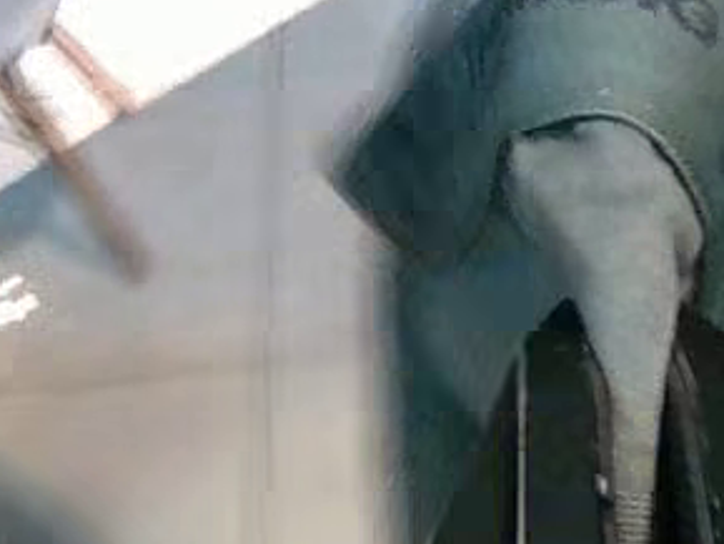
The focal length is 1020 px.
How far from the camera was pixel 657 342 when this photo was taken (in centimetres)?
8.3

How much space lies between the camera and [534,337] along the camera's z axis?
0.277 feet

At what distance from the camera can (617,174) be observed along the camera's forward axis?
9.9 centimetres

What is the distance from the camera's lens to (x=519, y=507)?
0.238 feet

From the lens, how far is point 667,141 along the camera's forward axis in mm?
104

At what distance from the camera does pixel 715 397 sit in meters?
0.078

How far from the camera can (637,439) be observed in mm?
78

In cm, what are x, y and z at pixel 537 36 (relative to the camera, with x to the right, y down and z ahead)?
(2.1, -2.8, 11.9)

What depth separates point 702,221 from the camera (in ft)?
0.333

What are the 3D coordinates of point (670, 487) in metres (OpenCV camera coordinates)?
(0.023, 0.017, 0.076)

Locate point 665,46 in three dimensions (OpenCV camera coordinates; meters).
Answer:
(0.035, -0.026, 0.112)

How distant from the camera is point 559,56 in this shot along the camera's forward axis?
0.114 m
